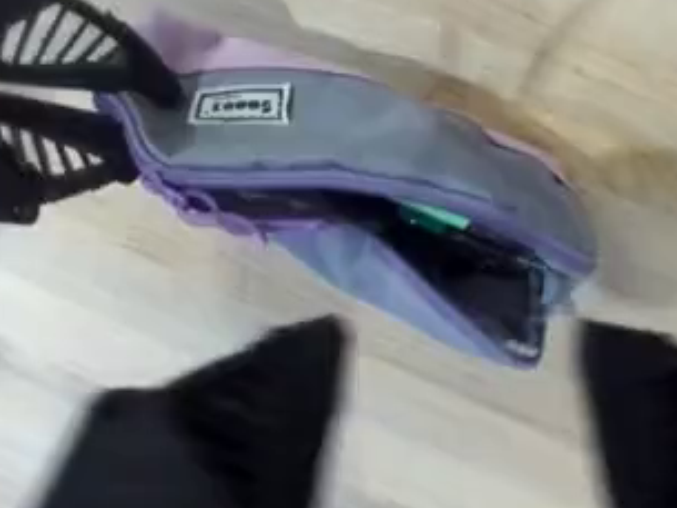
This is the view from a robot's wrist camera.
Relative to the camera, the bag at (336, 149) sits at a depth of 30.7cm.
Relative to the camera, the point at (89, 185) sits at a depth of 32.6cm.
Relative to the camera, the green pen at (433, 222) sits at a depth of 33.0cm.
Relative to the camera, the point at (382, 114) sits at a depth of 32.7cm.
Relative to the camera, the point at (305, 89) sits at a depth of 33.8cm.
